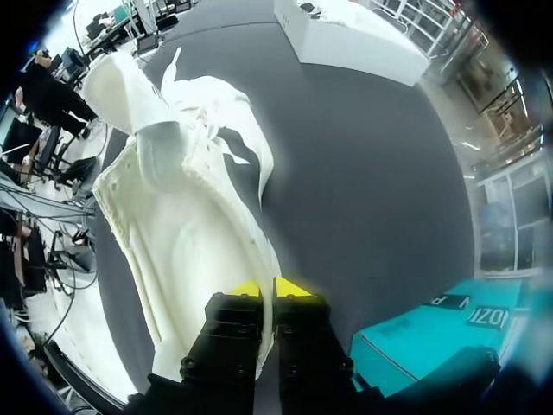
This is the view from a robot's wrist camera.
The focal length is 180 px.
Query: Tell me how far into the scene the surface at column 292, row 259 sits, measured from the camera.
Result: Estimated at 18.7 cm.
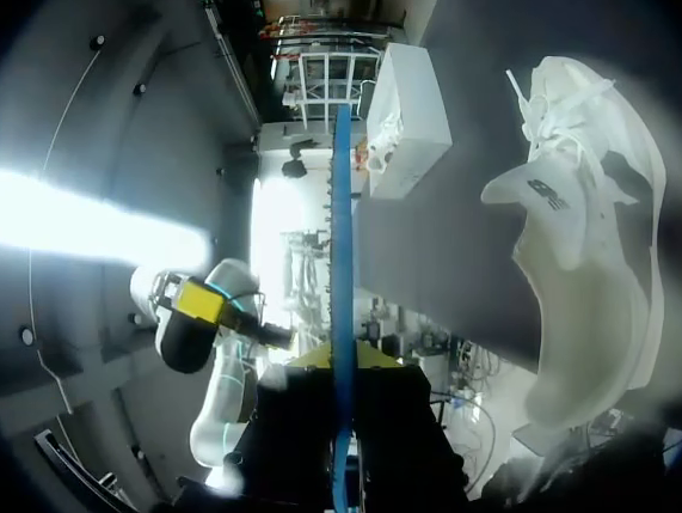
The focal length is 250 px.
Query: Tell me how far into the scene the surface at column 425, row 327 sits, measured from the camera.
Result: Estimated at 221.1 cm.
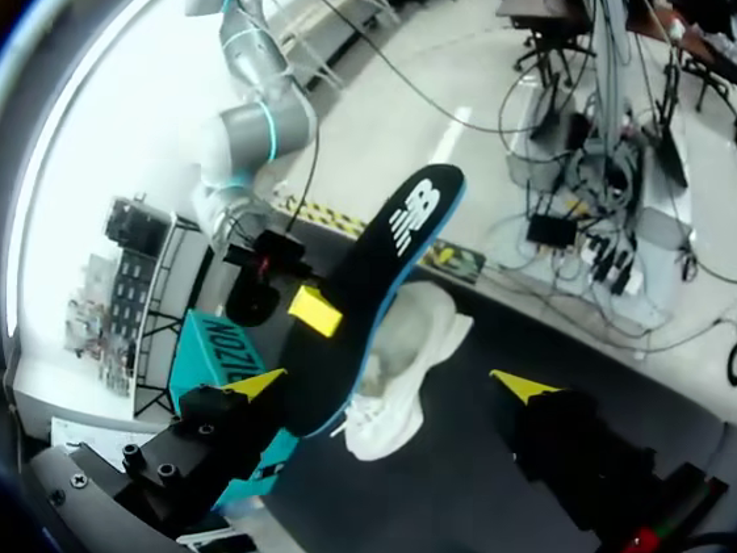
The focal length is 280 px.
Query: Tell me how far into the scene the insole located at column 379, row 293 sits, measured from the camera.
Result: Estimated at 19.6 cm.
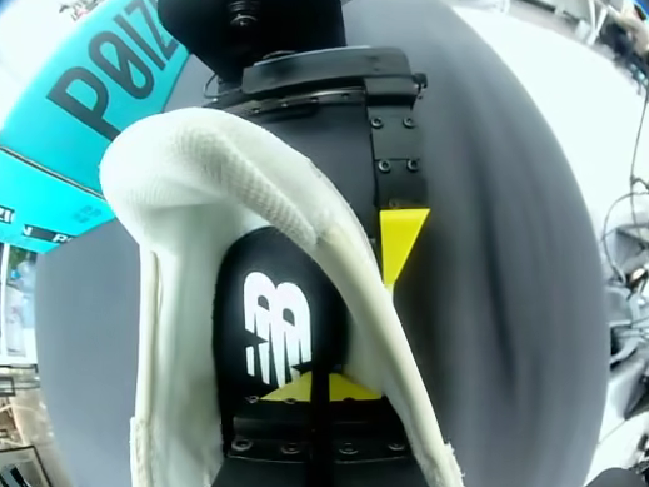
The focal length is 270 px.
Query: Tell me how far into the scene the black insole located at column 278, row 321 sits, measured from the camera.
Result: Estimated at 11.0 cm.
